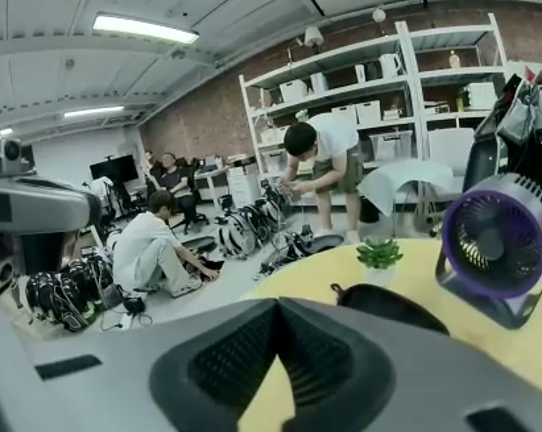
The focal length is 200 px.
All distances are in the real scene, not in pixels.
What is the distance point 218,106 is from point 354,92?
2.57 metres

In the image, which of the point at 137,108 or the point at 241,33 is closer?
the point at 241,33

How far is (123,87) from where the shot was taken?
292.6cm

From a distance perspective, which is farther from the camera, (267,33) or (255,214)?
(267,33)

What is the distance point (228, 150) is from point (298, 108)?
1.74 metres

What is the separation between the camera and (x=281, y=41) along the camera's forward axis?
2.29 meters

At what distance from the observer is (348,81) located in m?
2.09

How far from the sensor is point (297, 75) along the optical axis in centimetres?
217.0

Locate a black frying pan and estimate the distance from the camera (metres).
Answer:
[388,307], 0.248 metres

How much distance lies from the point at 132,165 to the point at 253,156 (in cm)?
387.6

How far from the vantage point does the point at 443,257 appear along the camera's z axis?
262 millimetres

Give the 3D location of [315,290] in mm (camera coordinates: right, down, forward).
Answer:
(81, 137, 349)

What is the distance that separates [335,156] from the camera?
1.31 m

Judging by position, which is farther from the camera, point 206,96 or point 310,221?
point 206,96

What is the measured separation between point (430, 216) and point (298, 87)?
197.7 centimetres

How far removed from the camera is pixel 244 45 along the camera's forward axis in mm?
2607

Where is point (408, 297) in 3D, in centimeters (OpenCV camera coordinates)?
(21.5, 13.2, 26.8)

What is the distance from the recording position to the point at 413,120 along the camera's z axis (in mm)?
1502
